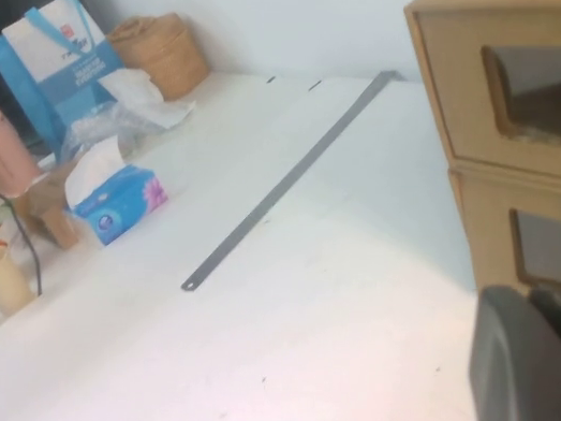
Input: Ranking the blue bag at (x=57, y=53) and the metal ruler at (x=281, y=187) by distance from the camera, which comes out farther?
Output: The blue bag.
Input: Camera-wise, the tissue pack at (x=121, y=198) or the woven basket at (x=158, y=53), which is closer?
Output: The tissue pack.
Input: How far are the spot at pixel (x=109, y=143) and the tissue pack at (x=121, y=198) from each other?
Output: Roughly 11.0 centimeters.
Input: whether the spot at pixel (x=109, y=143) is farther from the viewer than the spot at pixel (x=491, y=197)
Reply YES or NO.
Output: YES.
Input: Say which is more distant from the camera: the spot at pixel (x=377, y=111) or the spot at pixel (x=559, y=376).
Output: The spot at pixel (x=377, y=111).
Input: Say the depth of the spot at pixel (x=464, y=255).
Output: Roughly 67.3 centimeters.
